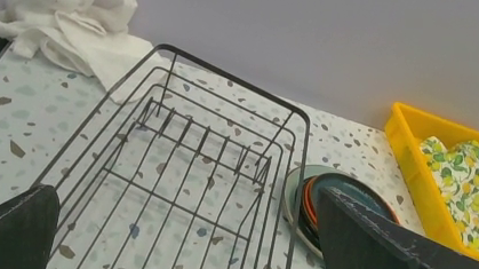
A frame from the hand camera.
(1) How deep is the rack near (169, 268) relative to the fingertips, in the gripper's pointing direction?
[1] 8.5 centimeters
[2] 13.9 centimeters
Solution: [2] 13.9 centimeters
(2) gripper has to go left to reach the rack near (169, 268)?
[1] No
[2] Yes
Solution: [2] Yes
